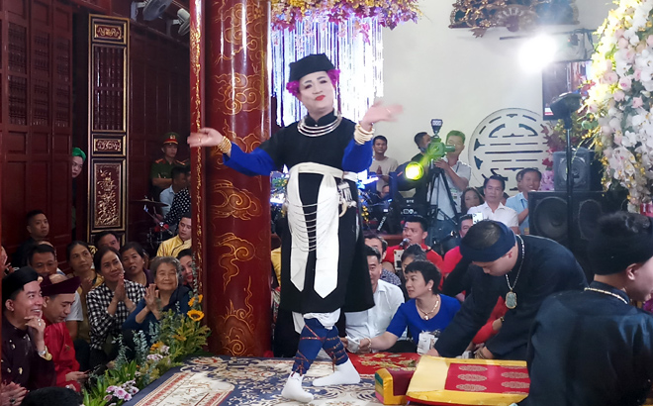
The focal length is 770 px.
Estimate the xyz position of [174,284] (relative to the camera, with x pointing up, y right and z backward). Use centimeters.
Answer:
(-46, -85, -432)

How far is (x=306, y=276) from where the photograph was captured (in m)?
3.52

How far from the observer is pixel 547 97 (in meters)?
9.20

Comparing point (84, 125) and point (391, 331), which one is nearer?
point (391, 331)

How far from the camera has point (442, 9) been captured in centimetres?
948

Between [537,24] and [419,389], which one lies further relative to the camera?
[537,24]

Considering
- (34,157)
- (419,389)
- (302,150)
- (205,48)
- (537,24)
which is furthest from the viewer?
(537,24)

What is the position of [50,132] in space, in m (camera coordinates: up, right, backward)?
(0.59, -2.31, -6.47)

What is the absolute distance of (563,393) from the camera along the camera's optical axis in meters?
2.21

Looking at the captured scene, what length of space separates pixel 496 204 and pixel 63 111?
3.79 meters

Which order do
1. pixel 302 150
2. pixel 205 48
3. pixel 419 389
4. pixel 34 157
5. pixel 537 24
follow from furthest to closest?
1. pixel 537 24
2. pixel 34 157
3. pixel 205 48
4. pixel 302 150
5. pixel 419 389

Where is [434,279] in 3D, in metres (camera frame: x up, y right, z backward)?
(-0.40, 0.57, -4.04)

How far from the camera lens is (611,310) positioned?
214cm

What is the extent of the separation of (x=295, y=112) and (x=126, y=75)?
5.66 feet

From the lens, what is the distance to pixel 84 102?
7.09 m

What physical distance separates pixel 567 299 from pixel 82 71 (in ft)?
19.0

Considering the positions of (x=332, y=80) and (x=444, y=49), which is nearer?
(x=332, y=80)

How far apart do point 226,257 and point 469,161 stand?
5744 mm

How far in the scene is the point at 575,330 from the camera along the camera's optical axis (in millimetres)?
2168

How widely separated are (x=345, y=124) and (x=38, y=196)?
3674mm

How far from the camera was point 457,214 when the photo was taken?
738cm

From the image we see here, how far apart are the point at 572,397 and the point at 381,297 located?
222cm

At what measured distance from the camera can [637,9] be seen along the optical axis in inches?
122
